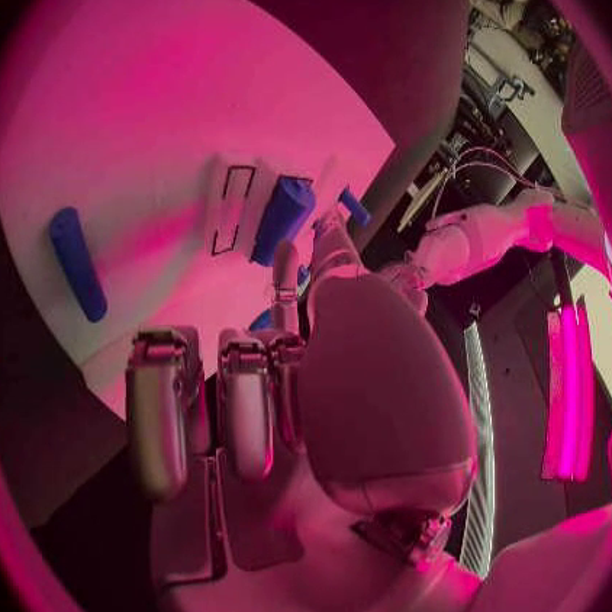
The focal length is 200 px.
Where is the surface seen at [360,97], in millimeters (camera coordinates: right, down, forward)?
(47, -152, 134)

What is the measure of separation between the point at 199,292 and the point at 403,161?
16.98 inches

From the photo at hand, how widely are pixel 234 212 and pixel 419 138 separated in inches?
16.64

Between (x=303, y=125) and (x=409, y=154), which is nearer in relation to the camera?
(x=303, y=125)

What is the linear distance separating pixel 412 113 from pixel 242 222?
297 millimetres

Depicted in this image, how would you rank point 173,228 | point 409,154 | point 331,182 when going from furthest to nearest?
point 409,154, point 331,182, point 173,228

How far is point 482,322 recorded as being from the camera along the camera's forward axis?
1978 millimetres

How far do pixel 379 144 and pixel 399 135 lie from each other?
0.070 meters

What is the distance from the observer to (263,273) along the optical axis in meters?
0.241

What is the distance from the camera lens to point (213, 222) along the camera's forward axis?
0.116 metres

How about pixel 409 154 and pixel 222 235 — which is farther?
pixel 409 154

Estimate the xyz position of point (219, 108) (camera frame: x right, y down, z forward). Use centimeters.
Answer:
(-4.4, -8.0, 7.4)

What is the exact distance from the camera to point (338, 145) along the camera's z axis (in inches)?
6.51

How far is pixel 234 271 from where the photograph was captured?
0.619 ft

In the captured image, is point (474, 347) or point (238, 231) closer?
point (238, 231)

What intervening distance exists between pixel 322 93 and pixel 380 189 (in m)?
0.309

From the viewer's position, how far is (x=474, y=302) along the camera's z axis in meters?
2.027

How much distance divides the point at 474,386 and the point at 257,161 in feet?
8.687

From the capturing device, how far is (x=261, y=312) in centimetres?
33.2

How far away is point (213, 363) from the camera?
30.3cm

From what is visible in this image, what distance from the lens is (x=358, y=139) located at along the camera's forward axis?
18.1 centimetres

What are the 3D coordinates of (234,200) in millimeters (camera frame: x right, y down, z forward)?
(-46, -53, 112)

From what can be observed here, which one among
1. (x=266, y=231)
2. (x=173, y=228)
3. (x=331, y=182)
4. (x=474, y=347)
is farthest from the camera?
(x=474, y=347)
